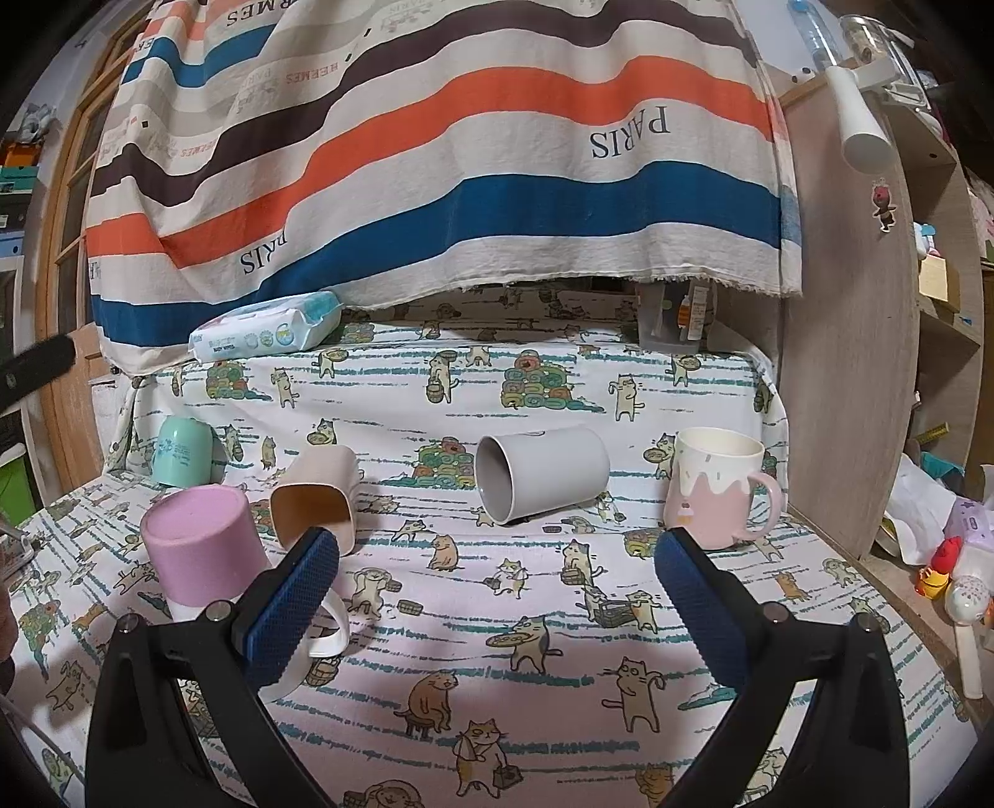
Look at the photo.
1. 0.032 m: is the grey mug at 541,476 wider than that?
yes
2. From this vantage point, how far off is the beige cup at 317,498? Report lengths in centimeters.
about 32.2 cm
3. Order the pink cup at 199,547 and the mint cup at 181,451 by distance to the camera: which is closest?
the pink cup
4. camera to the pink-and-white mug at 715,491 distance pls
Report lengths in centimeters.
about 26.9 cm
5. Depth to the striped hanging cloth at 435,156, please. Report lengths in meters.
about 0.346 m
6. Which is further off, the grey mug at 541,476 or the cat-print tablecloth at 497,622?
the grey mug
